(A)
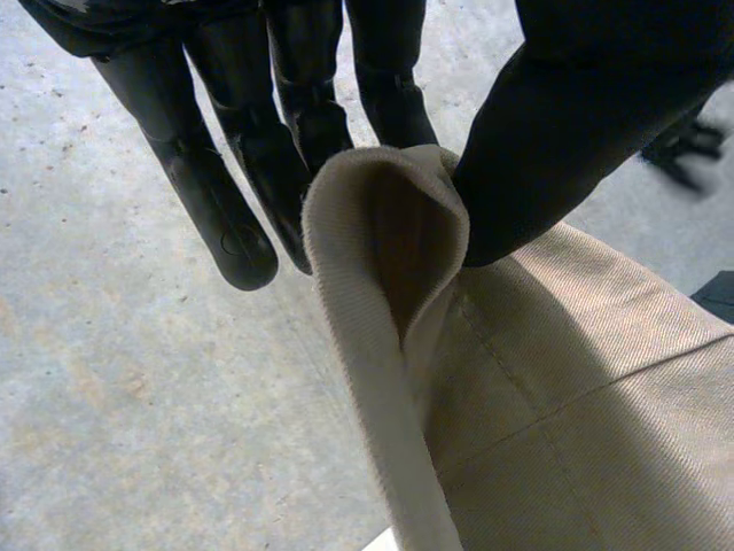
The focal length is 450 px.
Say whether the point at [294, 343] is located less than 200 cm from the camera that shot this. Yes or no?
yes
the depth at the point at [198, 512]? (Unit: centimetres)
65.3
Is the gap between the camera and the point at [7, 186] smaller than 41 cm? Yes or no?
no
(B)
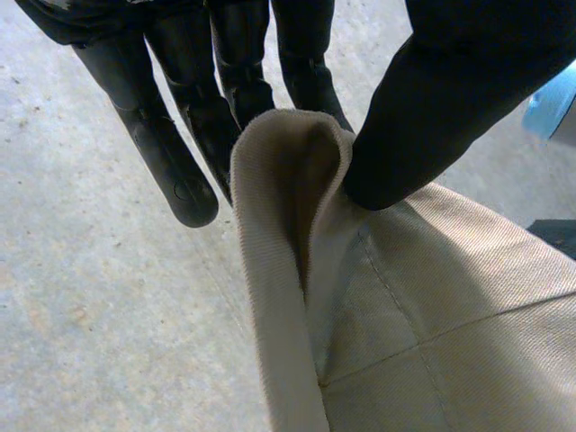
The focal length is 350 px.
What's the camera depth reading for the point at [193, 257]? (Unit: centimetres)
72.7
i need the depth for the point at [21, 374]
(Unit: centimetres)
58.7
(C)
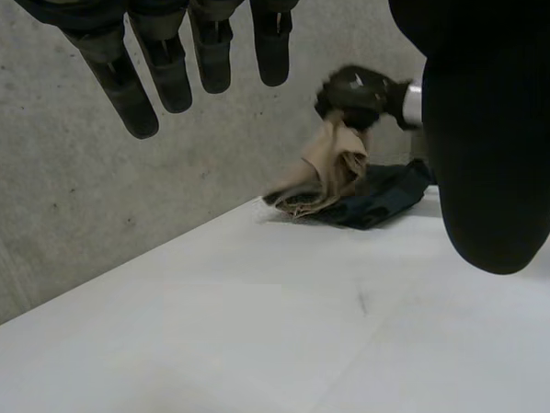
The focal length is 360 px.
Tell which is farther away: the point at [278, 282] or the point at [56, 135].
point at [56, 135]
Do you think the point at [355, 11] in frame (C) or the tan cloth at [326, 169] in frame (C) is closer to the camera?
tan cloth at [326, 169] in frame (C)
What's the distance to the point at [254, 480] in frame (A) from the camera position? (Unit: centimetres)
68.5
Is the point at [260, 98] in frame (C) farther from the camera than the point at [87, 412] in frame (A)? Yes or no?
yes
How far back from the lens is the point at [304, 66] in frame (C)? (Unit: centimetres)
108.9
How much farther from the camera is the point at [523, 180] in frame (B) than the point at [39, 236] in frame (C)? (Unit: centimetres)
53.8
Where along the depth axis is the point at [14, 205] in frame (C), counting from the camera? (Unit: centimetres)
59.3
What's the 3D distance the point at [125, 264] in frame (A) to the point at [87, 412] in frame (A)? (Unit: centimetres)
21.7
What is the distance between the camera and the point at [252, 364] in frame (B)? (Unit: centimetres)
73.2
